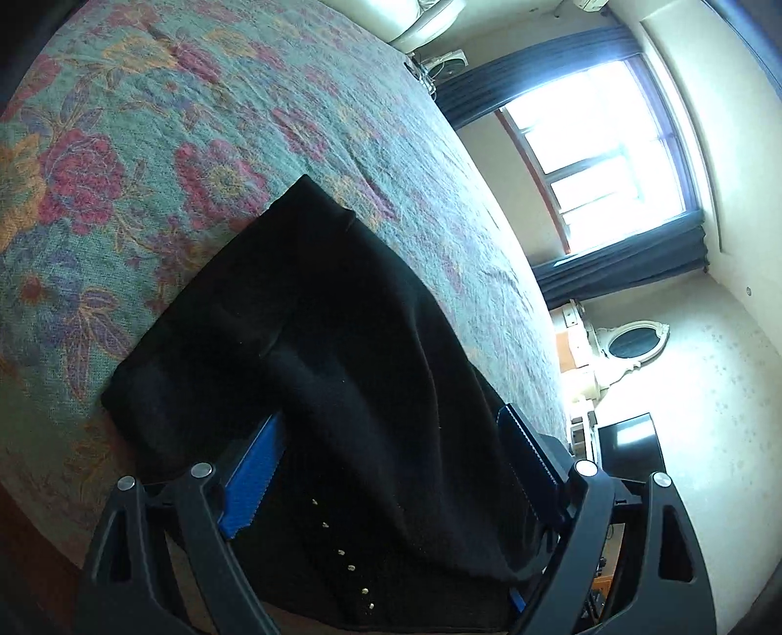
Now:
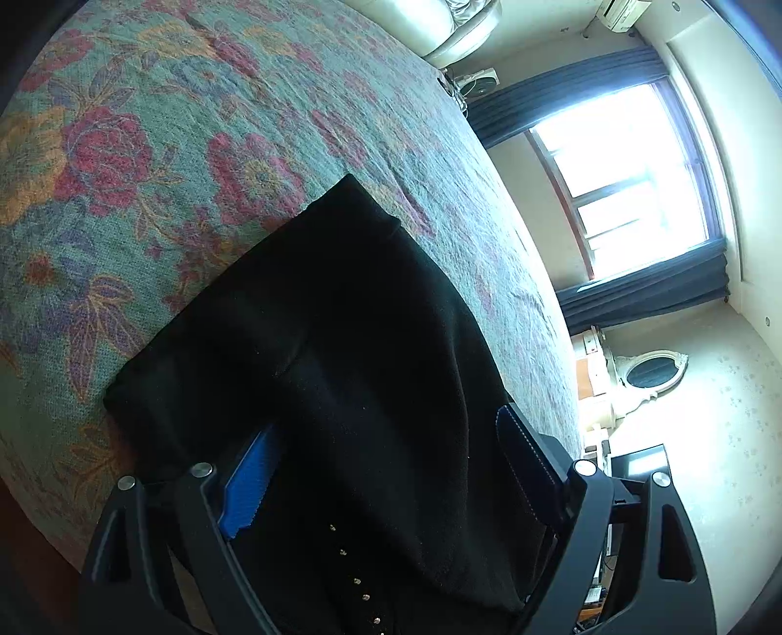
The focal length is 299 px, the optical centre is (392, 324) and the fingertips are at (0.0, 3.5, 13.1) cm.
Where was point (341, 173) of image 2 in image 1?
[303, 169]
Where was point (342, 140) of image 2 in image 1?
[304, 135]
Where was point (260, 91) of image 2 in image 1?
[222, 96]
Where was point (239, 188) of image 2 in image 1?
[206, 194]
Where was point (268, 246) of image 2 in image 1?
[233, 248]
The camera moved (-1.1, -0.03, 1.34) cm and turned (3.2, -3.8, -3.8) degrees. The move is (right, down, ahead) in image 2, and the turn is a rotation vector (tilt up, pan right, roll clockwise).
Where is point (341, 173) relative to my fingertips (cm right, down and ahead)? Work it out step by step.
Same point in image 1: (303, 169)
Lens distortion: too large to triangulate
Estimated depth ≈ 23.0 cm
Right of the camera ≈ -4.3 cm
Down from the camera ≈ -12.9 cm
Offset = (right, down, depth) − fingertips = (-4.3, -12.9, 23.0) − (0.0, 3.5, 13.1) = (-4.3, -16.4, 9.9) cm
Between the fingers? no
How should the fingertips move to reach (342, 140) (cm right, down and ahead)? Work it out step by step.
Same point in image 1: (304, 135)
Lens distortion: too large to triangulate
Estimated depth ≈ 25.0 cm
Right of the camera ≈ -4.9 cm
Down from the camera ≈ -18.0 cm
Offset = (right, down, depth) − fingertips = (-4.9, -18.0, 25.0) − (0.0, 3.5, 13.1) = (-4.9, -21.5, 11.9) cm
Between the fingers? no
